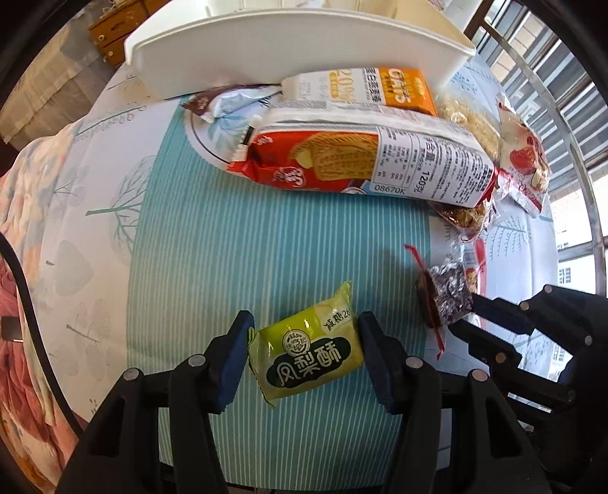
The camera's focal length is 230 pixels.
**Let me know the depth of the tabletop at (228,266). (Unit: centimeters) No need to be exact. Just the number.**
14

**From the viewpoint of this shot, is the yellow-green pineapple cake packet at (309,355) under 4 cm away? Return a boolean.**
False

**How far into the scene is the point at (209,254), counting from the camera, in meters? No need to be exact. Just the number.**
0.14

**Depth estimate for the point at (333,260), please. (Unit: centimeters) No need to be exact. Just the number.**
14

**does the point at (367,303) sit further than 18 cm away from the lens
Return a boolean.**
False

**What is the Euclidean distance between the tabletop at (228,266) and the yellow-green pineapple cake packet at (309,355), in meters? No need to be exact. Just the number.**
0.07

